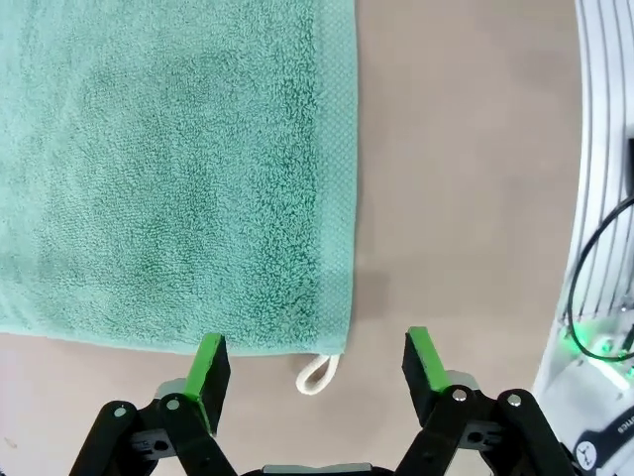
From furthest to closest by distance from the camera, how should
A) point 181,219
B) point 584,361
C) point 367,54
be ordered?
point 584,361 → point 181,219 → point 367,54

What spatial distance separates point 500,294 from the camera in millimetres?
180

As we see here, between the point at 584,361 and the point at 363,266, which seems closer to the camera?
the point at 363,266

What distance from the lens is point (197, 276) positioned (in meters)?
0.174

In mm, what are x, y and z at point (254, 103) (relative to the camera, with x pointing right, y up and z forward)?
(-27, 62, 147)

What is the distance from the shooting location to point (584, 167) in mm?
294

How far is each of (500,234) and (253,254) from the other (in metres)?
0.125

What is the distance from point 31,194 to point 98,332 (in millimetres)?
92

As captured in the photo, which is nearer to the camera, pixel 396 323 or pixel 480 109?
pixel 480 109

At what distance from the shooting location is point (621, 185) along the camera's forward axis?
0.983 feet

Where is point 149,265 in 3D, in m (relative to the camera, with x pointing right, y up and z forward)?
(-0.086, -0.010, 0.172)

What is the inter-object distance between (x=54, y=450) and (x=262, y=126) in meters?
0.349

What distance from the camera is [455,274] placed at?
6.90 inches

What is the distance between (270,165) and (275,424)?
0.160m

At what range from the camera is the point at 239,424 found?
0.692 ft

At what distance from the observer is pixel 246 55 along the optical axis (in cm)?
14.0

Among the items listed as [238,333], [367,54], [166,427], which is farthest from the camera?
[238,333]

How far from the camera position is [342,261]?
172 millimetres

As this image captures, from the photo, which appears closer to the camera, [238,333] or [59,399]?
[238,333]

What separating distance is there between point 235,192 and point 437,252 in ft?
0.332

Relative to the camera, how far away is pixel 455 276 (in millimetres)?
176

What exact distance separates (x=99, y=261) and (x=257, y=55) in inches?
5.23

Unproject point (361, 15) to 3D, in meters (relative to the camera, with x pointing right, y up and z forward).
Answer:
(0.020, 0.100, 0.134)
